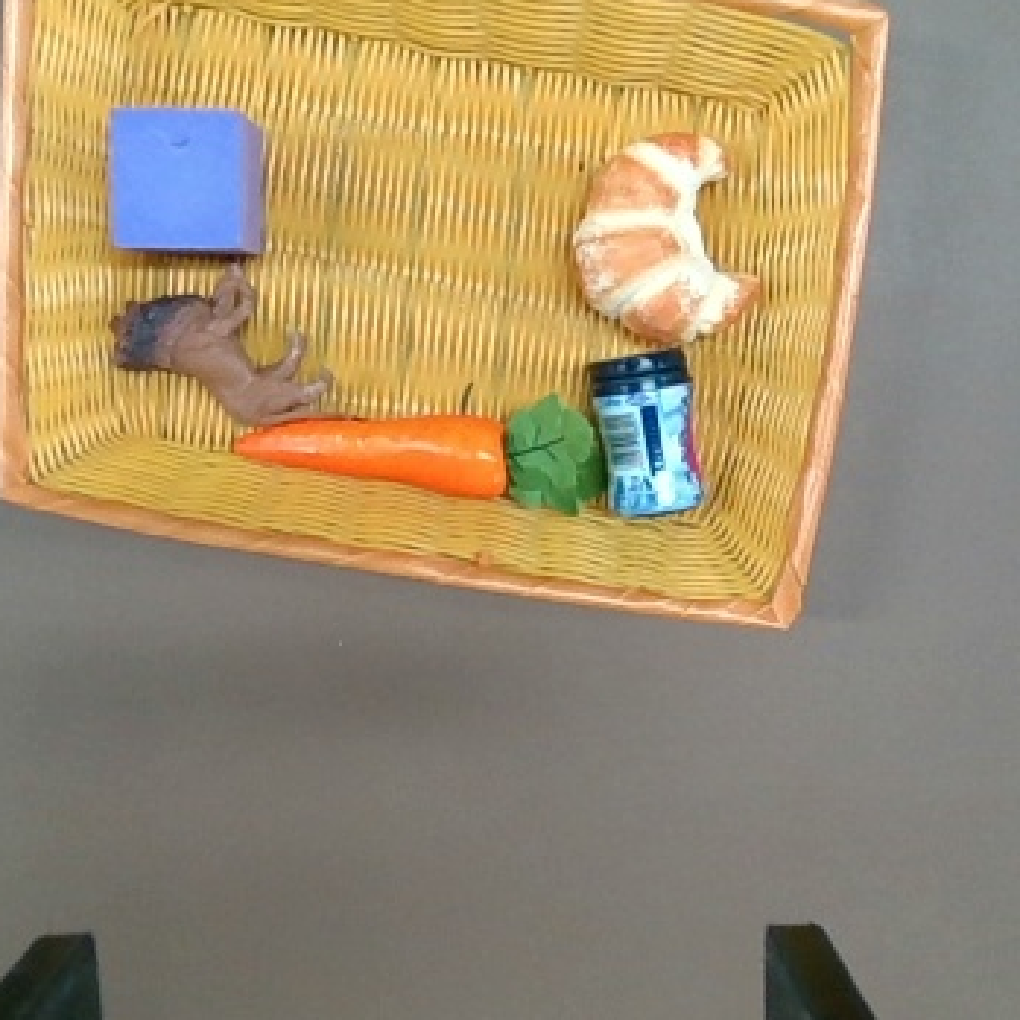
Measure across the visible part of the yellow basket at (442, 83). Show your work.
Real size ≈ 39.7 cm
Edges: (1, 194), (851, 318)
Apparent size = √((851 - 1)² + (318 - 194)²) = 859 px
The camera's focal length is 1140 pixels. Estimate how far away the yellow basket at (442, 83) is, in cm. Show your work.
Depth = focal length × real size / apparent size = 1140 × 39.7 / 859 = 52.7 cm
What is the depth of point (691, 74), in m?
0.547
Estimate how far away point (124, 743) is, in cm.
62.8
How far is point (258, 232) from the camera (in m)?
0.561
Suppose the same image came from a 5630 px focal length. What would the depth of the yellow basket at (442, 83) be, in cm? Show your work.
Depth = focal length × real size / apparent size = 5630 × 39.7 / 859 = 260.2 cm
